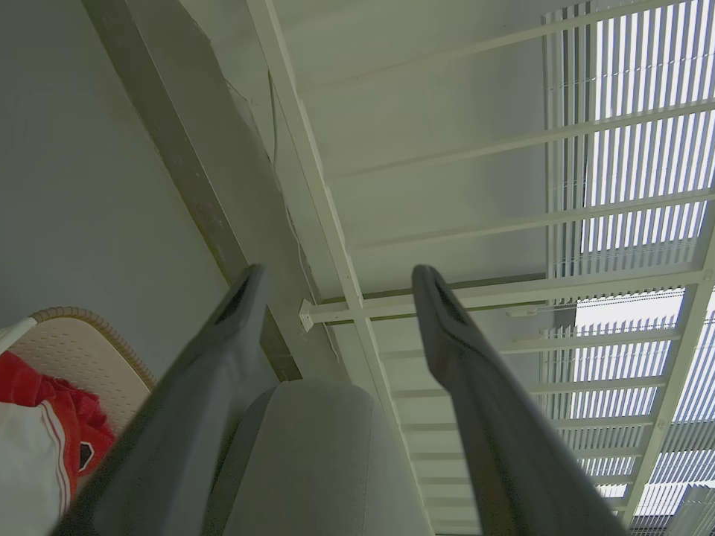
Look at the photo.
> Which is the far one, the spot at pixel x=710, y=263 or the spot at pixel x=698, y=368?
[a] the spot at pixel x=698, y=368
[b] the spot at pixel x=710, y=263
[a] the spot at pixel x=698, y=368
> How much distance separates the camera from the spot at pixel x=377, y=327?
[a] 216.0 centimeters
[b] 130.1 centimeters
[b] 130.1 centimeters
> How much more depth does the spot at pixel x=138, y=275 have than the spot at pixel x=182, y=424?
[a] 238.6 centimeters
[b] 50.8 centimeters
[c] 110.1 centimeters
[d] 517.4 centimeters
[b] 50.8 centimeters
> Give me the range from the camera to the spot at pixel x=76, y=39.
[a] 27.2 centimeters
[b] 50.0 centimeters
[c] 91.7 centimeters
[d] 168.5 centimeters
[b] 50.0 centimeters
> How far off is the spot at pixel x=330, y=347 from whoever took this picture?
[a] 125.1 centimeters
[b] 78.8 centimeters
[a] 125.1 centimeters
